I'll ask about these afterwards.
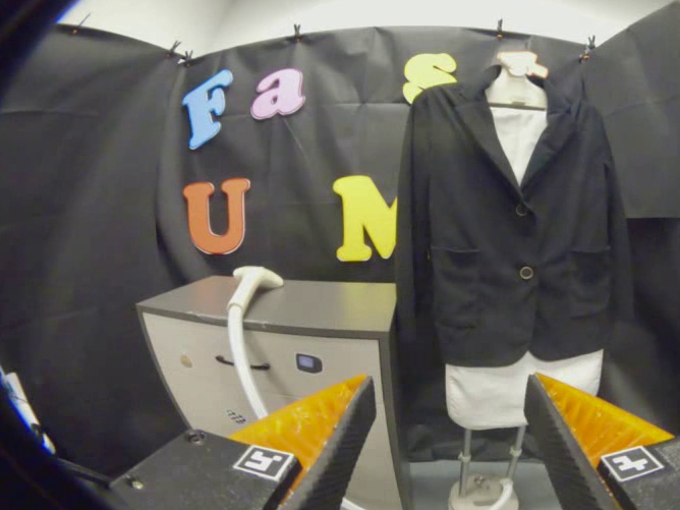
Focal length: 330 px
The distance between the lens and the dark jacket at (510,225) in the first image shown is 49.6 cm.
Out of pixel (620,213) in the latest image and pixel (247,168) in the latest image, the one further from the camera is pixel (247,168) in the latest image.
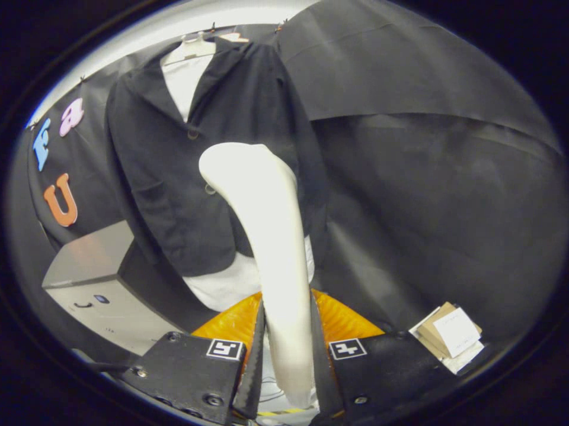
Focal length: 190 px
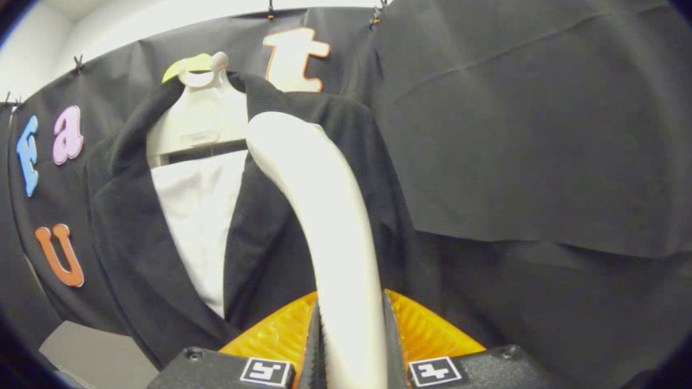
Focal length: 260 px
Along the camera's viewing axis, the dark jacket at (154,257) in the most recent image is 20.3 cm out.
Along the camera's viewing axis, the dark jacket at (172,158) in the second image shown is 28.6 cm out.
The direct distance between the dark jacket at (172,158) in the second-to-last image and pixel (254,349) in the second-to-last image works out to 34.4 cm.
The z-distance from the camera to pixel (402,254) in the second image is 59.4 cm.
